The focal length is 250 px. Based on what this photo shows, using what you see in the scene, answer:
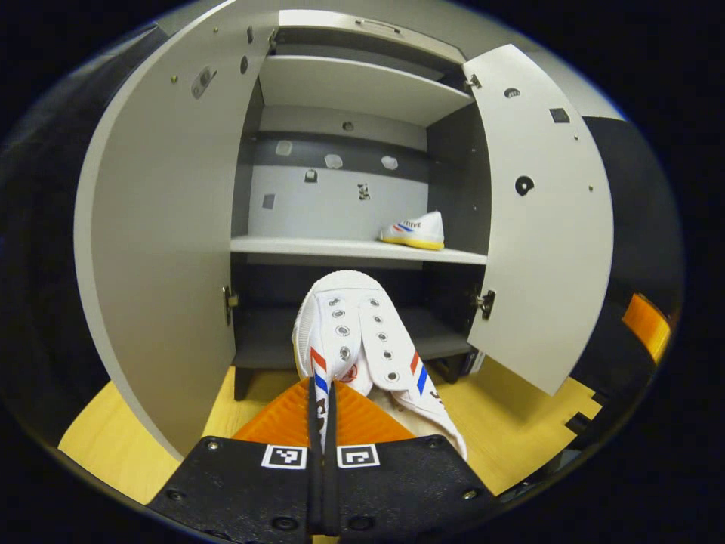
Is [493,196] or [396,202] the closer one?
[493,196]

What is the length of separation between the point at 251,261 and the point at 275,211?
150mm

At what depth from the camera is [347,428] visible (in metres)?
0.083

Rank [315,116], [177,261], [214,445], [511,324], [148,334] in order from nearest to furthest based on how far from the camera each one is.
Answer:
1. [214,445]
2. [148,334]
3. [177,261]
4. [511,324]
5. [315,116]

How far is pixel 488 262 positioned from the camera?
40.9cm

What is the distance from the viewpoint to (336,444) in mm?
68

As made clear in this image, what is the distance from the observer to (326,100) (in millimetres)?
463

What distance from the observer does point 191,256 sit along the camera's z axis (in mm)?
169

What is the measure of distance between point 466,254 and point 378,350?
331 mm

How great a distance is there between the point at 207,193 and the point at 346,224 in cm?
42.6

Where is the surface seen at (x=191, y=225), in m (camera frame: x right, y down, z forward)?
(-0.142, -0.046, 0.163)

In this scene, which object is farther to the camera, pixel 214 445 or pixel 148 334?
pixel 148 334

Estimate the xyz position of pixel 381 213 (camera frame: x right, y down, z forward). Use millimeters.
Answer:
(54, -173, 617)

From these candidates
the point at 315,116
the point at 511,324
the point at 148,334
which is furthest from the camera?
the point at 315,116

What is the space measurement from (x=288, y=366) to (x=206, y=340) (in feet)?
0.489

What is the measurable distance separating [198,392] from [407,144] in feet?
2.424

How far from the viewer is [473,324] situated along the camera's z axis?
1.403 feet

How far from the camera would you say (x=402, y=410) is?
12.6 cm

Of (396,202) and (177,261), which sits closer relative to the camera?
(177,261)

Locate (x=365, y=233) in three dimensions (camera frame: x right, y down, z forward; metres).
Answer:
(0.009, -0.112, 0.619)

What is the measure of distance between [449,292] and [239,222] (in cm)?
47.9

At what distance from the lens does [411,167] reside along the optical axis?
603 mm

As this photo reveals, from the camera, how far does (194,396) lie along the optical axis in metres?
0.154
